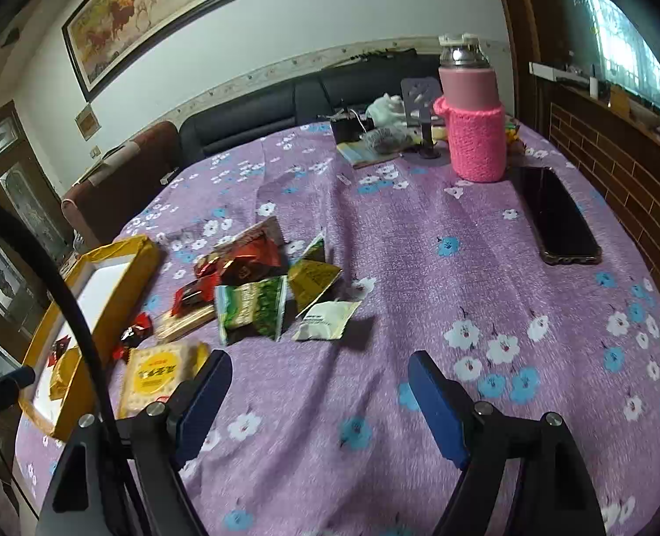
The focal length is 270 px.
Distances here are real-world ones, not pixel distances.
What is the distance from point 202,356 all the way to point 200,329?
0.038m

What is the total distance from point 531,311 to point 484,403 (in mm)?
134

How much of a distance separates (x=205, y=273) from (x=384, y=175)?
0.256 metres

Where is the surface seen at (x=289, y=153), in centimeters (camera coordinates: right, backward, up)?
(-7.8, -49.7, 22.9)

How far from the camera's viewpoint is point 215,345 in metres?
0.213

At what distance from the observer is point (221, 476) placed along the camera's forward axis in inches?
5.08

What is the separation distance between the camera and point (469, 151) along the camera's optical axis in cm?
26.3

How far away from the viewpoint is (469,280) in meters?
0.194

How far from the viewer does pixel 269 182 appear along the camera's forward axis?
0.400 metres

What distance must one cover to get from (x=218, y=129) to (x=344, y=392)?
5.196 ft

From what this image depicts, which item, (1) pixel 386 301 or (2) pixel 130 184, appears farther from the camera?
(2) pixel 130 184

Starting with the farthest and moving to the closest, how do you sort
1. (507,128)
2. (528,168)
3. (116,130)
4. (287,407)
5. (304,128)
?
1. (116,130)
2. (304,128)
3. (507,128)
4. (528,168)
5. (287,407)

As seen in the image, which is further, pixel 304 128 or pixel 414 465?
pixel 304 128

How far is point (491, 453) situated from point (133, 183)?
1.717 m

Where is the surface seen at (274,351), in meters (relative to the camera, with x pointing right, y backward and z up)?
(-0.043, -0.197, -0.064)

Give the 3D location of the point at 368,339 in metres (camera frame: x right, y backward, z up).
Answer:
(0.027, -0.185, -0.050)

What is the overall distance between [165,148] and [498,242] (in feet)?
6.201

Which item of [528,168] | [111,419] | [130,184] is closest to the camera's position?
[111,419]

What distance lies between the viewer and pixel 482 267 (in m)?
0.199

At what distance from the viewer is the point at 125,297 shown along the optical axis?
0.863 ft

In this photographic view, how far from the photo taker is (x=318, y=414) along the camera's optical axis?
0.153 metres

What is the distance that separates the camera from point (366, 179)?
1.135 ft
